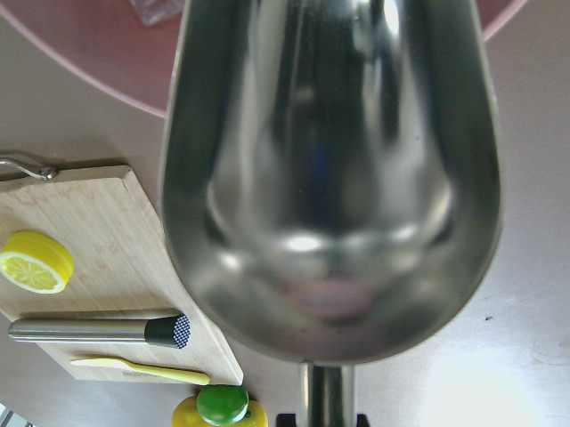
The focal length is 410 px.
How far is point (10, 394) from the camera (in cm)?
68.5
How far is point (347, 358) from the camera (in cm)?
12.1
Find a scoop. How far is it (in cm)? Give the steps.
Pixel: (331, 206)
Edge pixels: (162, 191), (500, 191)
Size in the image = 500 - 162 = 338 px
True size ≈ 10.9 cm
Depth = focal length · true size / size in the image = 410 · 10.9 / 338 = 13.2 cm
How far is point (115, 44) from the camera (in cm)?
16.6
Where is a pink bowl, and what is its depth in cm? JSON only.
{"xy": [98, 37], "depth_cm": 16.3}
